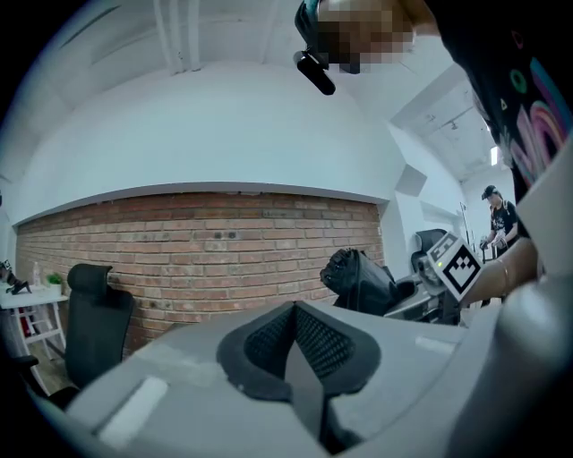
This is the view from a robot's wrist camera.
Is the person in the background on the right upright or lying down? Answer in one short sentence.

The person is upright.

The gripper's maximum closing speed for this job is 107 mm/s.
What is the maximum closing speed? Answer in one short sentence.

The maximum closing speed is 107 mm/s.

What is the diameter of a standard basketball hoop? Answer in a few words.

About 46 cm (18 inches)

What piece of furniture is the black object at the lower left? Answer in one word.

Chair

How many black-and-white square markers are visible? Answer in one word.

One

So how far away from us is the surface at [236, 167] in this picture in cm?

58.4cm.

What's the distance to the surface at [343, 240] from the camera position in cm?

83.1cm.

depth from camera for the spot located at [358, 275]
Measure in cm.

18.7cm.

